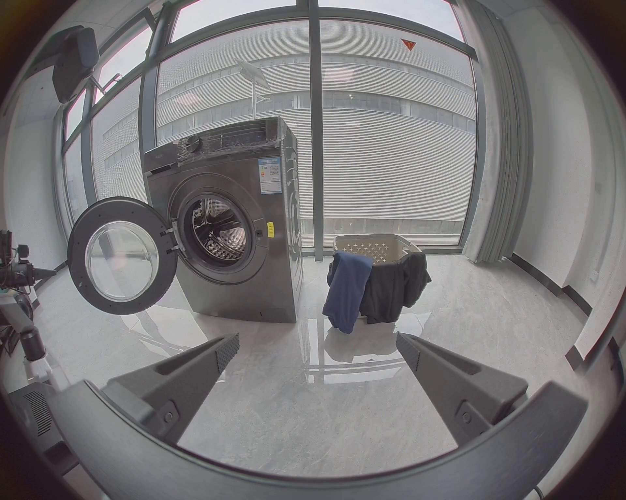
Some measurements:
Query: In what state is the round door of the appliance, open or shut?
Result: The round door of the appliance is open.
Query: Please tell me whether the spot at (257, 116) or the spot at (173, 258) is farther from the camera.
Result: spot at (257, 116)
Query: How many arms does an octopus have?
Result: An octopus has eight arms.
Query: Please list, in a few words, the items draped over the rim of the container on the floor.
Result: A blue garment and black clothing
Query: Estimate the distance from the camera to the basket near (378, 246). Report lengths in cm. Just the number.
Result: 88.3
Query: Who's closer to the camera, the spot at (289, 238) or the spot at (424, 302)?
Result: spot at (289, 238)
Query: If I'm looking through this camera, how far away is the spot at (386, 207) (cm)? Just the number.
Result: 130.3
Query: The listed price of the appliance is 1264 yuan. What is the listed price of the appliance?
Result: The listed price of the appliance is 1264 yuan.
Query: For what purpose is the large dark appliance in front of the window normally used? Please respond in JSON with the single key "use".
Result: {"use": "washing laundry"}
